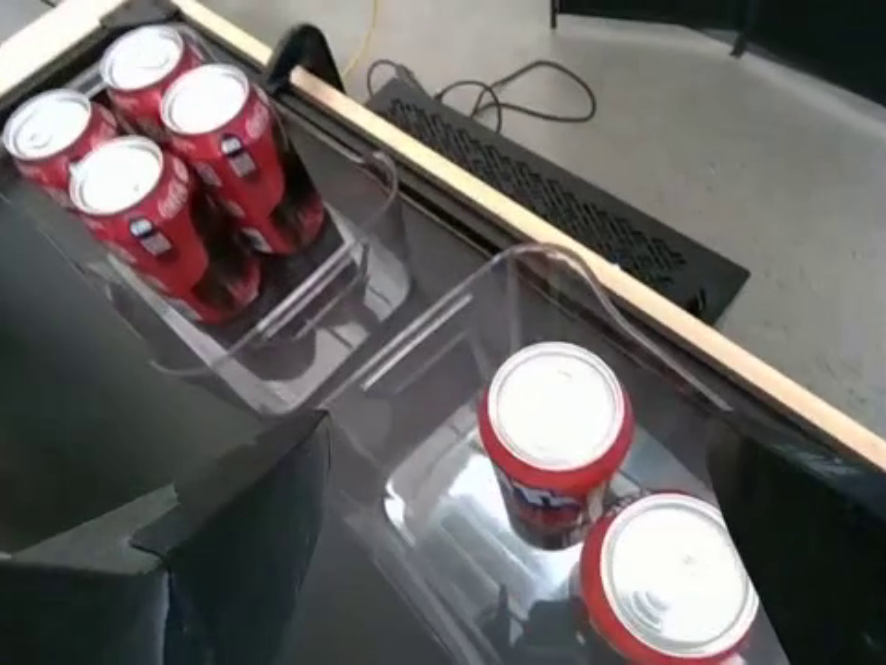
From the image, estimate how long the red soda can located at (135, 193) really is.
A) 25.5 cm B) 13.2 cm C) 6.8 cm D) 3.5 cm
B
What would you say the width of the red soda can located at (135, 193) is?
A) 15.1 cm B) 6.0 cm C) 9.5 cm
B
